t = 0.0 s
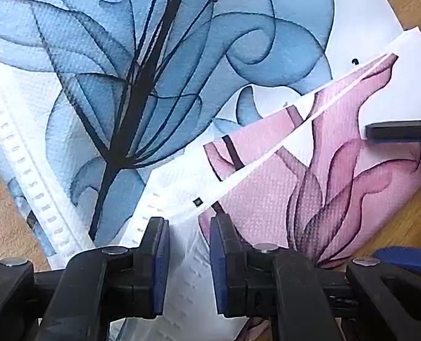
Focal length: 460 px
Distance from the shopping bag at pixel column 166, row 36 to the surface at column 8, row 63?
~0.062 meters
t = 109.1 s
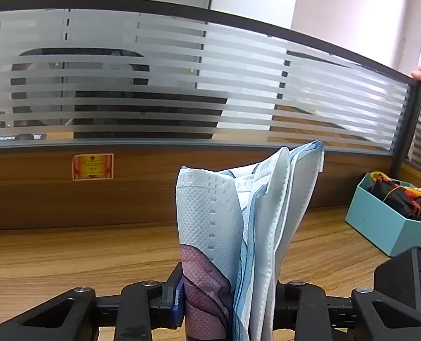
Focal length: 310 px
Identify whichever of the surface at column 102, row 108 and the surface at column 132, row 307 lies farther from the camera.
the surface at column 102, row 108
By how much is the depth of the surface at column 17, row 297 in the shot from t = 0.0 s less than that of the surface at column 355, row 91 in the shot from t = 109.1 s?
0.505 meters
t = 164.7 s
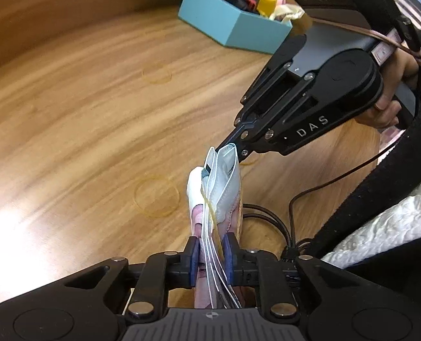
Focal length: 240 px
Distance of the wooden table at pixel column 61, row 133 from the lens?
~0.213 meters
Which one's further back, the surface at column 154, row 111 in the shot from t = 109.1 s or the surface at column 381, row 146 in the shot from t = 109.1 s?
the surface at column 381, row 146 in the shot from t = 109.1 s
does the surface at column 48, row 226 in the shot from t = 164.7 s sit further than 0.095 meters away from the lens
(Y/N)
Y
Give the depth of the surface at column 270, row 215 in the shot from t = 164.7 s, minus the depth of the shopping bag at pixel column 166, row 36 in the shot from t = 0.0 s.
0.085 meters
